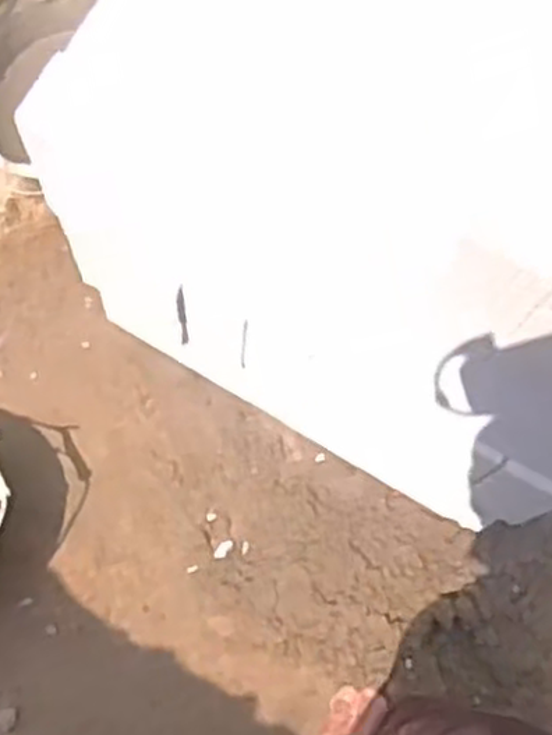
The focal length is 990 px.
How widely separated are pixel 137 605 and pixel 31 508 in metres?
0.20

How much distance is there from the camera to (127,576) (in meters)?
1.31

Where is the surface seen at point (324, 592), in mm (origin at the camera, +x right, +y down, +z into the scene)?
(61, 288, 1253)

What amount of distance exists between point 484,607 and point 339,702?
223mm

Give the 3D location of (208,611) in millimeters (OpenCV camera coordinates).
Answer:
(-89, 322, 1288)

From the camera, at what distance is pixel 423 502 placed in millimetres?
1335

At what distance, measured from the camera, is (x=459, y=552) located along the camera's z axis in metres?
1.30

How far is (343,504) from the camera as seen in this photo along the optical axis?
4.374 feet

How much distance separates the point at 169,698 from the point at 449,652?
1.195 feet

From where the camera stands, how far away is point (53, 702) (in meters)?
1.25

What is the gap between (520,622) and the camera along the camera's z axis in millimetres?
1284

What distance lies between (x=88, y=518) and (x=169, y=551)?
0.400ft

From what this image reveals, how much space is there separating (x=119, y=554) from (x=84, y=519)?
7.0 centimetres

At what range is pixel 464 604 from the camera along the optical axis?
4.139ft

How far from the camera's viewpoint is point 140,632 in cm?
127.7

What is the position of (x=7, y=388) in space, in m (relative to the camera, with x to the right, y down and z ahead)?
(-0.375, 0.032, 1.379)

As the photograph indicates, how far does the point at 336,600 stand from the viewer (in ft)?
4.10
